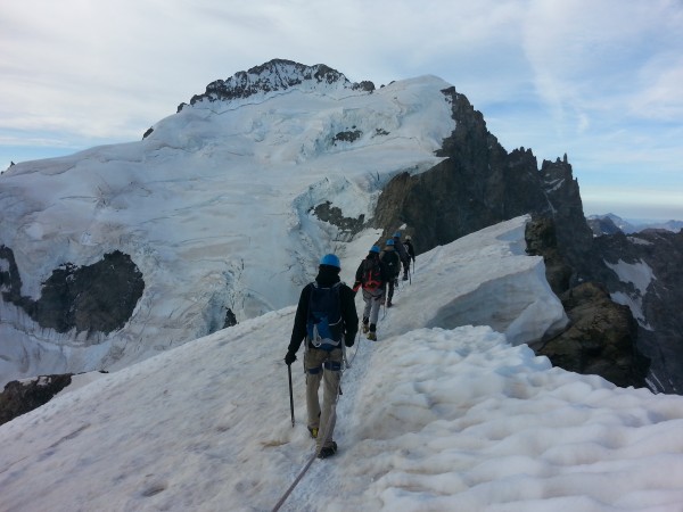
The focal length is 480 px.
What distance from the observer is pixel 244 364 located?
39.7ft

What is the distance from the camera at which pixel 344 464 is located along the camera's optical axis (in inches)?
231

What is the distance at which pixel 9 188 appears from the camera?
53188mm

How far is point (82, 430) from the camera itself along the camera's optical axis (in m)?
10.0

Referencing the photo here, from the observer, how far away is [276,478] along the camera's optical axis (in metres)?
5.89

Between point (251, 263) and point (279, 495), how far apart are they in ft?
144

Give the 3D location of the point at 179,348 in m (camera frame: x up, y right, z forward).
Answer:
(-3.01, -5.27, 15.50)

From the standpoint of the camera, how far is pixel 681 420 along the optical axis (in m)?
4.11

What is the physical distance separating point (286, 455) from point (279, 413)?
1.93 meters

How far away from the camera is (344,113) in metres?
72.4

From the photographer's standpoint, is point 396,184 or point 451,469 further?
point 396,184

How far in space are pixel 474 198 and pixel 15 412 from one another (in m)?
53.7

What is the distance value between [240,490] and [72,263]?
2102 inches

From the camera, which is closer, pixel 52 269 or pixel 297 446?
pixel 297 446

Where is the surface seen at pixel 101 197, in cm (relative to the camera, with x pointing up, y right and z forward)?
(680, -2780, 5538)

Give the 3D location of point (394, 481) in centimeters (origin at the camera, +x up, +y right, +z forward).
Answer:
(-241, 56, 509)

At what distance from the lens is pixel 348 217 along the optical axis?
180 feet

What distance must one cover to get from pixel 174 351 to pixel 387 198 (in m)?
39.3

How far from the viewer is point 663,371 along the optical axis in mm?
67500

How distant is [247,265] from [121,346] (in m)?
14.0

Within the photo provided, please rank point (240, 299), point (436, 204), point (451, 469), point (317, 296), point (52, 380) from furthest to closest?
point (436, 204) → point (240, 299) → point (52, 380) → point (317, 296) → point (451, 469)

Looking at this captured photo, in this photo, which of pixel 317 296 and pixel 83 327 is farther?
pixel 83 327

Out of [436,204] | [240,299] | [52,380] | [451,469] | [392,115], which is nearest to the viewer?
[451,469]
